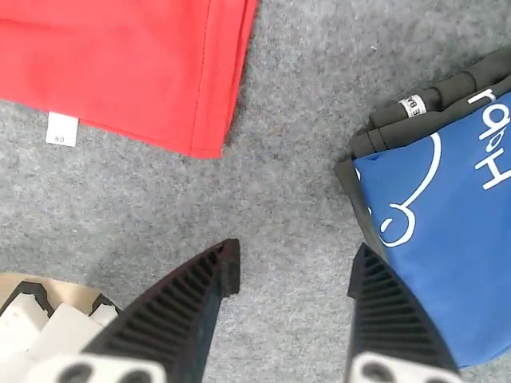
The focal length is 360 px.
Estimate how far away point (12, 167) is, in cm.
21.9
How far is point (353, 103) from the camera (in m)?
0.21
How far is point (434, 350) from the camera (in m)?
0.08
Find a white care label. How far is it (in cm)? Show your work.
Pixel: (62, 127)
Edges: (59, 144), (64, 115)
Apparent size = √((64 − 59)² + (144 − 115)²) = 29 px
Real size ≈ 1.8 cm
Distance = focal length × real size / apparent size = 360 × 1.8 / 29 = 22.3 cm
